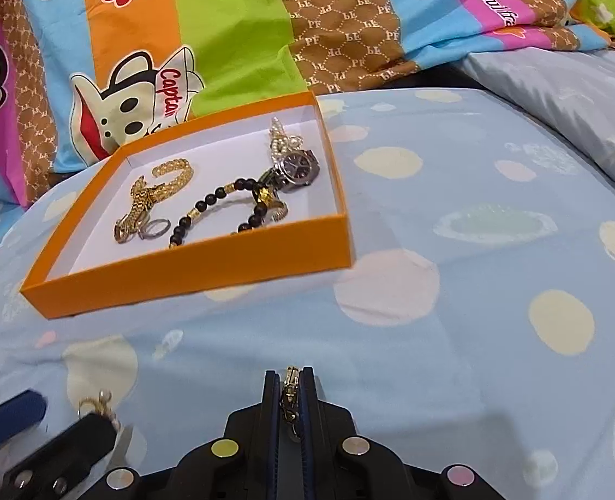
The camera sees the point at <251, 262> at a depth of 156 mm.
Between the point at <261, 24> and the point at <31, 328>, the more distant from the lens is the point at <261, 24>.
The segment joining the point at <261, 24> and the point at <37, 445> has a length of 490 mm.
